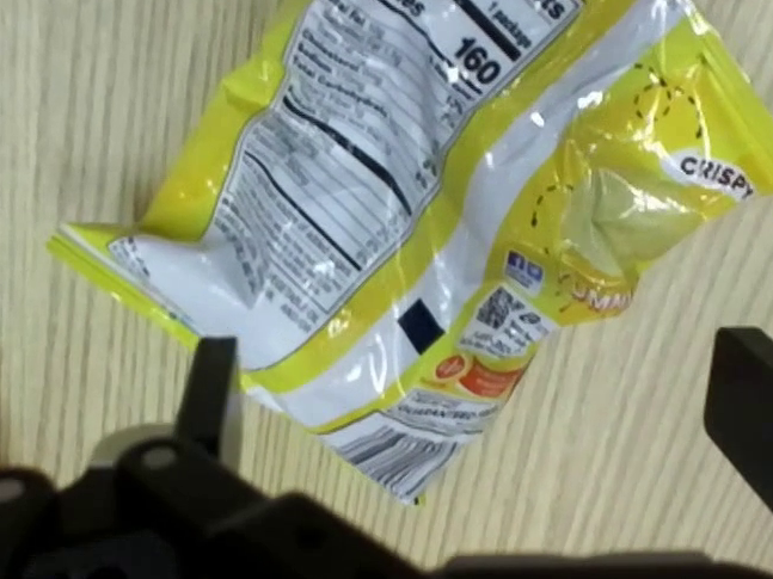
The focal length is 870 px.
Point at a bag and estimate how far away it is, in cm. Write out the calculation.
Location: (394, 167)
Edge pixels: (272, 26), (612, 316)
Size in the image = √((612 - 272)² + (316 - 26)²) = 447 px
Actual size ≈ 10.6 cm
Depth = focal length × actual size / size in the image = 870 × 10.6 / 447 = 20.6 cm
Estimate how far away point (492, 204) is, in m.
0.202
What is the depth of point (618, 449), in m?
0.268
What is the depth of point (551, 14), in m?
0.188
